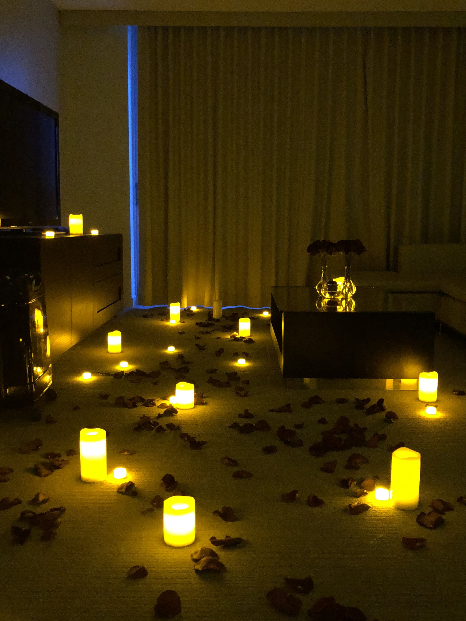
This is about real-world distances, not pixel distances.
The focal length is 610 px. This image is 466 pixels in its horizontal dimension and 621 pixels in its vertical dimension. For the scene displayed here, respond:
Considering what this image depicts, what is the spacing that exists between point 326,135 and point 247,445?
3.92 m

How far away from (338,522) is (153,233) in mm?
4228

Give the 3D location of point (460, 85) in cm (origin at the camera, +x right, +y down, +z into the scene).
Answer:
(199, -196, 532)

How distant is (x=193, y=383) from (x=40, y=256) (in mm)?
917

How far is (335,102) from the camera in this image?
17.7 ft

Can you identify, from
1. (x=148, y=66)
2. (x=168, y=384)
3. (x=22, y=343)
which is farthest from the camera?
(x=148, y=66)

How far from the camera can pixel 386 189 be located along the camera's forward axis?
544 centimetres

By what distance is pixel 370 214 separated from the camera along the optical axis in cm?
543

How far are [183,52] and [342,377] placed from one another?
3.67 metres

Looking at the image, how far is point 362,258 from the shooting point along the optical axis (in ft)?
18.0

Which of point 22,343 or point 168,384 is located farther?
point 168,384

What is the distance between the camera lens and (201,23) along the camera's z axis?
509 centimetres

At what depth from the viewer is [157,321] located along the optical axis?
4.86 m

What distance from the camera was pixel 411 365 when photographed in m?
2.80

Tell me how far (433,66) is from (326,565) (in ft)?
16.4

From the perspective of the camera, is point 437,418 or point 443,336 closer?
point 437,418

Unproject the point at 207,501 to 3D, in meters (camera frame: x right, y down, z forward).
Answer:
(-0.07, 0.54, 1.70)

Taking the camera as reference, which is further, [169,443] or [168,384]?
[168,384]

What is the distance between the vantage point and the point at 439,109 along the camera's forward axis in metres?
5.35

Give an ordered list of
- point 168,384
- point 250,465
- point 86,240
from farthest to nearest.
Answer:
point 86,240
point 168,384
point 250,465

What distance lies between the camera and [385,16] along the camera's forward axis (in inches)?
199

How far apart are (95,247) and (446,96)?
3.40 m

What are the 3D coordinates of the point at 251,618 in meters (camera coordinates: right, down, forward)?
(0.04, 0.61, 1.20)
